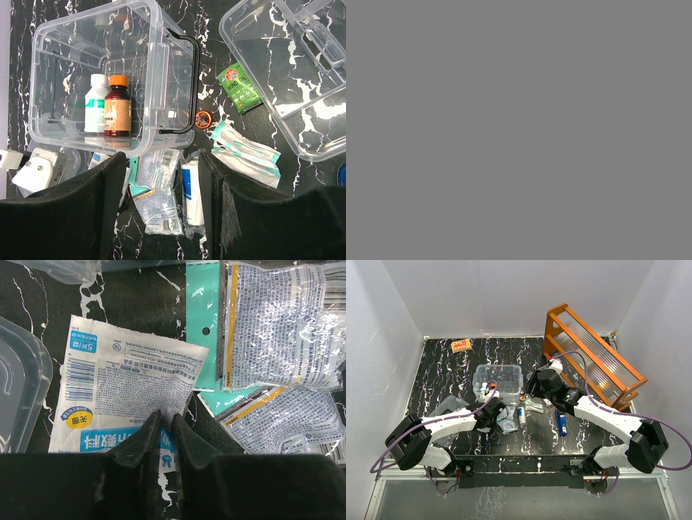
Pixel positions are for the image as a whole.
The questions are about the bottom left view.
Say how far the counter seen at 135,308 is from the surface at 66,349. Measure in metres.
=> 0.051 meters.
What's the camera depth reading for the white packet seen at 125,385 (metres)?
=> 0.144 meters.
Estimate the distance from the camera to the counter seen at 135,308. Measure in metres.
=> 0.135 meters.
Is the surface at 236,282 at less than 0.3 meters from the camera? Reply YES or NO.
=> YES.
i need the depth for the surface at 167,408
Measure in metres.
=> 0.148 meters.
